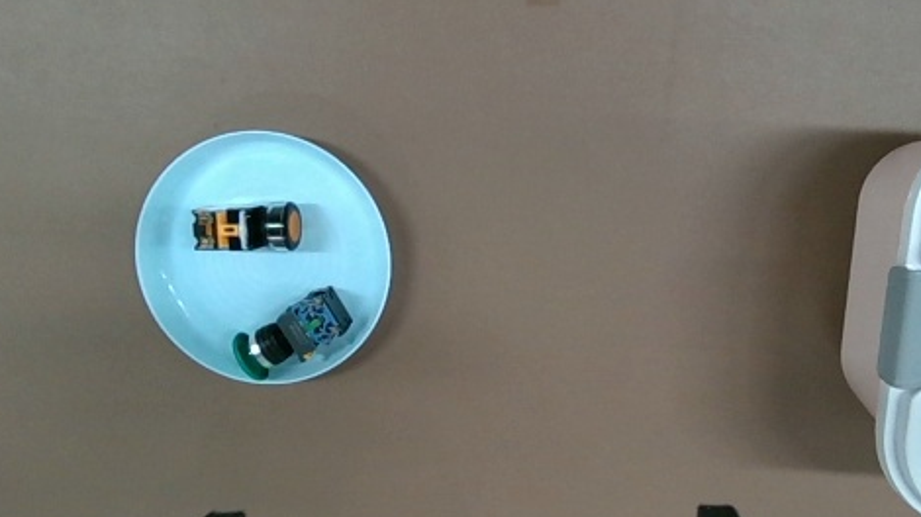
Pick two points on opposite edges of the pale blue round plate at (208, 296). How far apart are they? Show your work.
True span ≈ 18.7 cm
Edge pixels: (136, 258), (390, 258)
Span in the image = 390 − 136 = 254 px
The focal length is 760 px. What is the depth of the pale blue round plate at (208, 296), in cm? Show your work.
Distance from the camera = focal length × true span ÷ span in the image = 760 × 18.7 ÷ 254 = 56.0 cm
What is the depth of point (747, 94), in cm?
53.1
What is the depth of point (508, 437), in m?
0.58
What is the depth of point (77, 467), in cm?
59.5
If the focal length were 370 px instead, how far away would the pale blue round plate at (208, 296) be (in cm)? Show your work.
Distance from the camera = focal length × true span ÷ span in the image = 370 × 18.7 ÷ 254 = 27.2 cm
